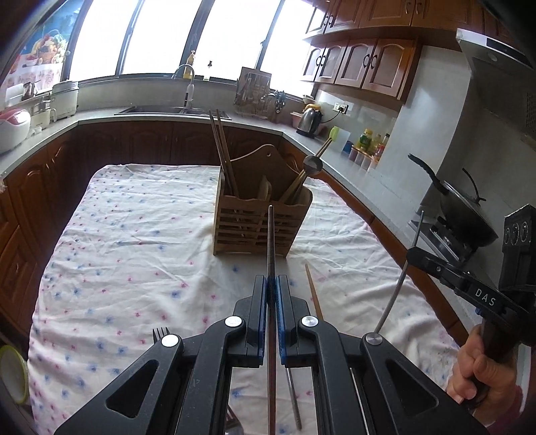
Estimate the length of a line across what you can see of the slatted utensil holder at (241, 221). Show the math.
True span ≈ 19.0 cm
Opposite edges: (261, 253), (264, 145)
Apparent span = sqrt((264 - 261)^2 + (253 - 145)^2) = 108 px
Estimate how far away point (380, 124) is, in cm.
114.6
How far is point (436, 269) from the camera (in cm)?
14.1
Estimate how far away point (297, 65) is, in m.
1.559
